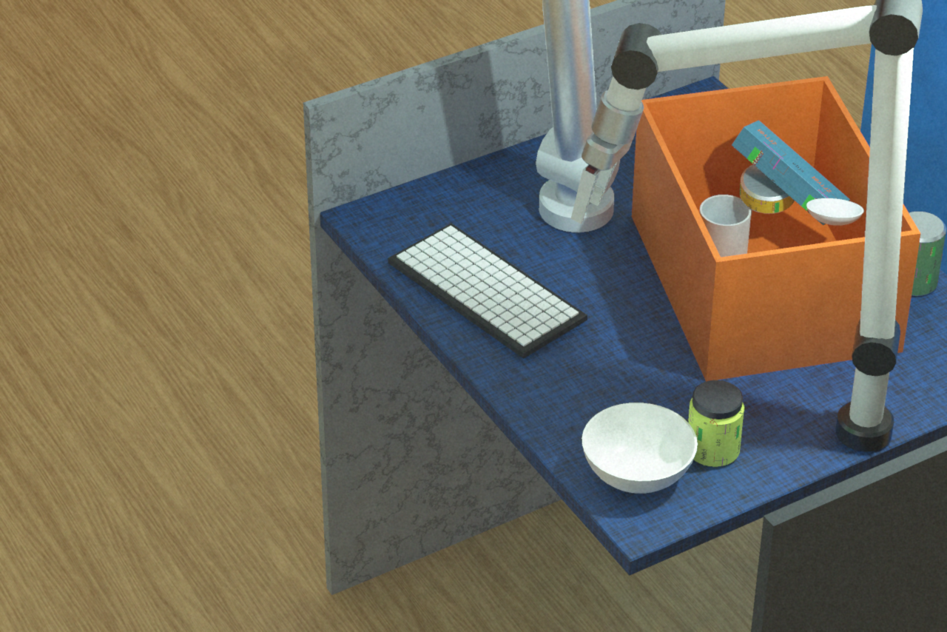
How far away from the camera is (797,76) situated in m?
5.68

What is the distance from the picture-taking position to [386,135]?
12.636 feet

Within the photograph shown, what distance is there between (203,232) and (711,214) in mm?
1718

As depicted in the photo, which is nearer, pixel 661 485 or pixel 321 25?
pixel 661 485

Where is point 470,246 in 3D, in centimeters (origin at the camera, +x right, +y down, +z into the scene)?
(-0.5, -10.6, 377.7)

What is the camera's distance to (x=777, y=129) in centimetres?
380.8

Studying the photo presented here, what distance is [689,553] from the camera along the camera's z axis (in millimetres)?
4496

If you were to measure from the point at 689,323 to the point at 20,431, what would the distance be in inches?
65.03

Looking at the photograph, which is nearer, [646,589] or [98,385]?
[646,589]

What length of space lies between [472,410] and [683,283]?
0.81 metres

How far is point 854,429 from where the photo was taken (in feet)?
11.27

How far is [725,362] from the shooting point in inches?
139.75

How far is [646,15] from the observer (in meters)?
4.00

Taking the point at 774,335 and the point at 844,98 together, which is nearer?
the point at 774,335

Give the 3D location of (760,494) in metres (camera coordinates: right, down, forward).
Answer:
(0.392, 0.245, 3.386)

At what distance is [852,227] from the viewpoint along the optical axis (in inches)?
146.87

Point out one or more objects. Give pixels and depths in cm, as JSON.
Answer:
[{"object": "can", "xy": [762, 192], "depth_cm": 371.0}, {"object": "keyboard", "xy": [487, 290], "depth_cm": 369.6}]

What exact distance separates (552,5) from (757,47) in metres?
0.52
